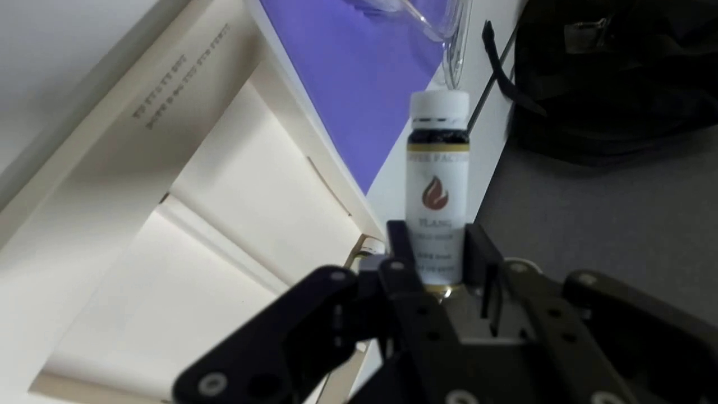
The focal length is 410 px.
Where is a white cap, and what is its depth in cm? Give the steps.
Pixel: (440, 110)
Opposite edges: (409, 110), (469, 109)
Apparent size = √((469 − 409)² + (110 − 109)²) = 60 px
Physical size ≈ 2.2 cm
Depth = focal length × physical size / apparent size = 410 × 2.2 / 60 = 15.0 cm
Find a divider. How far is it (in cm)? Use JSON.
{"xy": [224, 245], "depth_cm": 24.0}
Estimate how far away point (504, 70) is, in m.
0.698
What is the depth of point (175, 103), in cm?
17.1
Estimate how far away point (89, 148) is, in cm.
14.7
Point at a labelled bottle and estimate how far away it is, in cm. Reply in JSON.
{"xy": [438, 179], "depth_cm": 15.4}
